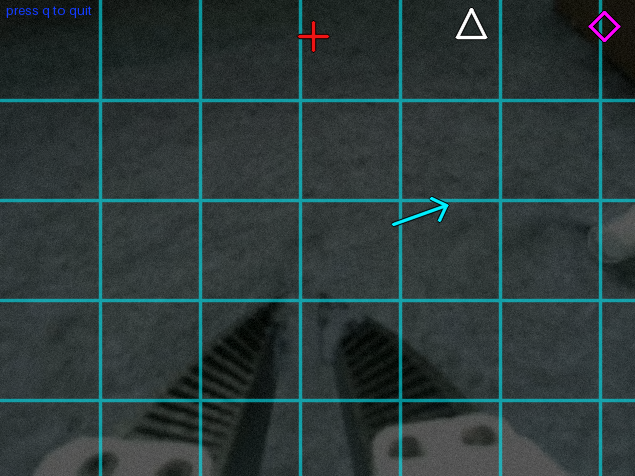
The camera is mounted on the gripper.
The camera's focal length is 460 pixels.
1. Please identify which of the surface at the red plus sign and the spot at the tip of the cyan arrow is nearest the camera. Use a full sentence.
In the depth comparison of the surface at the red plus sign and the spot at the tip of the cyan arrow, the closer one is the spot at the tip of the cyan arrow.
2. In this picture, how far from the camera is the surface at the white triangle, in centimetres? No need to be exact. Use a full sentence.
From the viewpoint of this photo, the surface at the white triangle is 30 cm away.
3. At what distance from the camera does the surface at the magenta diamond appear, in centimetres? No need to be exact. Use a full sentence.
The camera sees the surface at the magenta diamond at a depth of 28 cm.
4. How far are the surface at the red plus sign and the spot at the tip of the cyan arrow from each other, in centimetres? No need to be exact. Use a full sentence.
Measured in 3D, the distance from the surface at the red plus sign to the spot at the tip of the cyan arrow is 15 cm.
